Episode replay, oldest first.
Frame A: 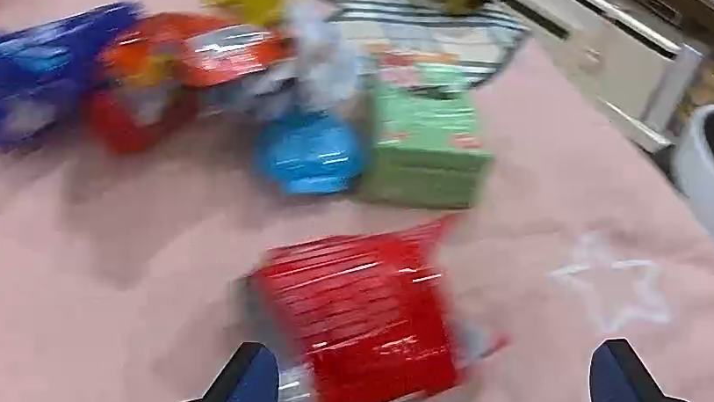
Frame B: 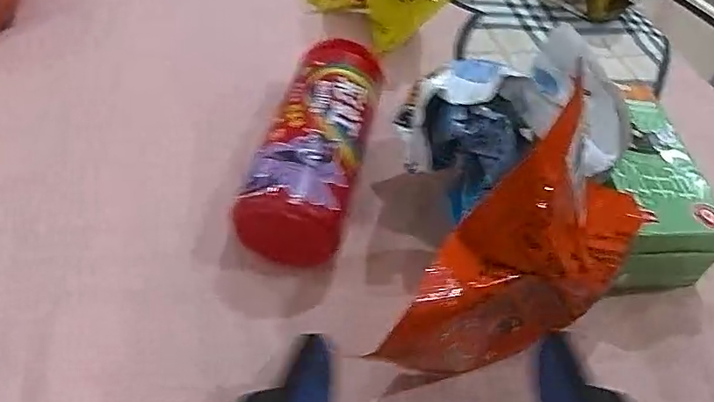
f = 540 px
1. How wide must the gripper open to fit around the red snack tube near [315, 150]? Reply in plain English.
The red snack tube near [315, 150] has a width of 3.2 centimetres.
